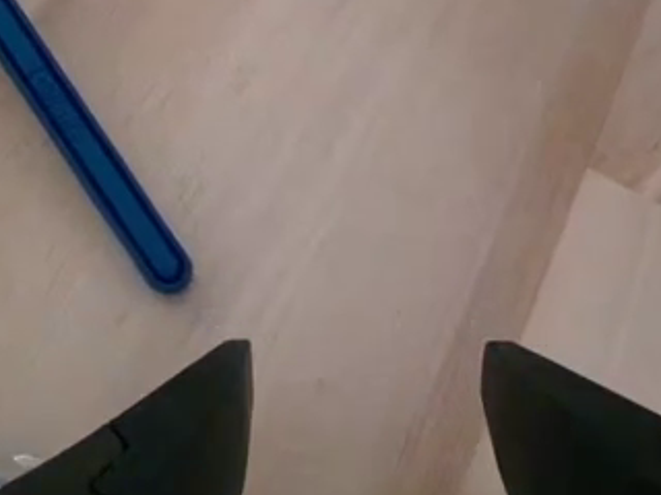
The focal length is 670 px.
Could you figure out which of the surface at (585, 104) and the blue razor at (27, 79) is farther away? The surface at (585, 104)
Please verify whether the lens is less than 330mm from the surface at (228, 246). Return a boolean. True
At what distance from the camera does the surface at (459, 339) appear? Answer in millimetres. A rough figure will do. 150mm
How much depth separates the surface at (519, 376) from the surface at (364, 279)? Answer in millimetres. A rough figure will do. 61mm
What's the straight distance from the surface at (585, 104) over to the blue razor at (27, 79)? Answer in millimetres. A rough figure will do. 135mm
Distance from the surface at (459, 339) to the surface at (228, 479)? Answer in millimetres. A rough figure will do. 75mm
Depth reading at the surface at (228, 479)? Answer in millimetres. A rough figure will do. 89mm
